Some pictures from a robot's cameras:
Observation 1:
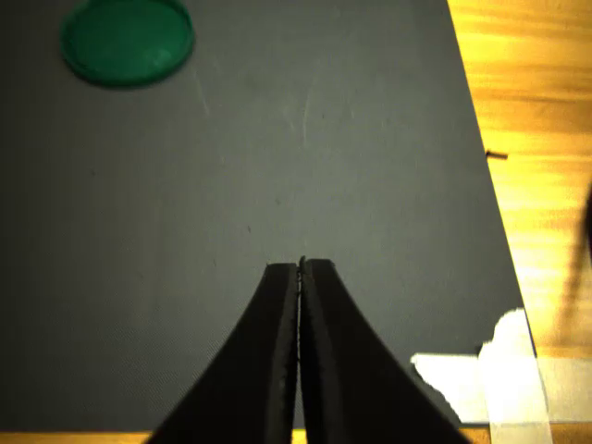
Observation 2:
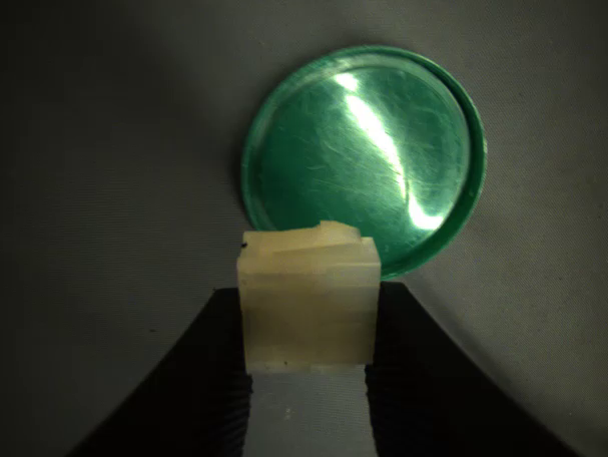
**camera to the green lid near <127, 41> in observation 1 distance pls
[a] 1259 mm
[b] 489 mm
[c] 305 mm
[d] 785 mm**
c

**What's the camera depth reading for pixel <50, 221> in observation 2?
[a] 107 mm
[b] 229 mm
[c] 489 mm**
b

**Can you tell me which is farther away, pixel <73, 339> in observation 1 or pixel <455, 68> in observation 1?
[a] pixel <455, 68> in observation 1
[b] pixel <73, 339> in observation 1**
a

